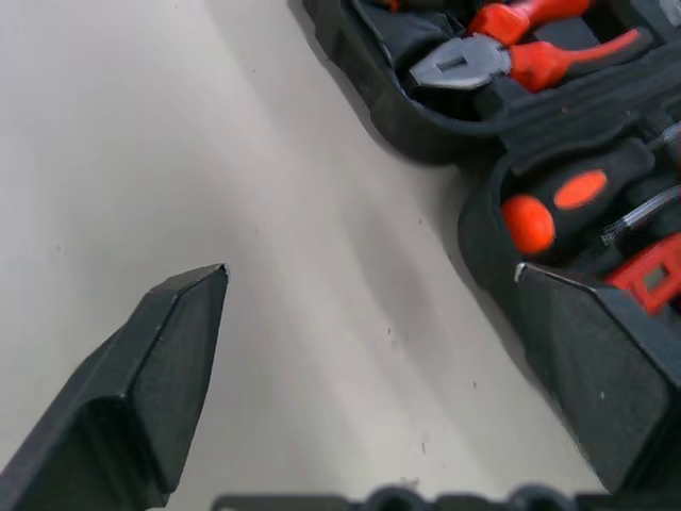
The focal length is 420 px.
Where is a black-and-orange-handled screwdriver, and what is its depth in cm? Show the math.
Position in the image: (545, 217)
Endpoints: (564, 166), (595, 218)
Size in the image = sqrt((595 - 564)^2 + (218 - 166)^2) = 61 px
Actual size ≈ 2.4 cm
Depth = focal length * actual size / size in the image = 420 * 2.4 / 61 = 16.5 cm
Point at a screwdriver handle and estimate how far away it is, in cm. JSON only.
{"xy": [502, 21], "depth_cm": 18.3}
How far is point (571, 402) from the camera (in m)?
0.080
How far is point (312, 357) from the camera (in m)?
0.142
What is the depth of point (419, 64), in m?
0.165
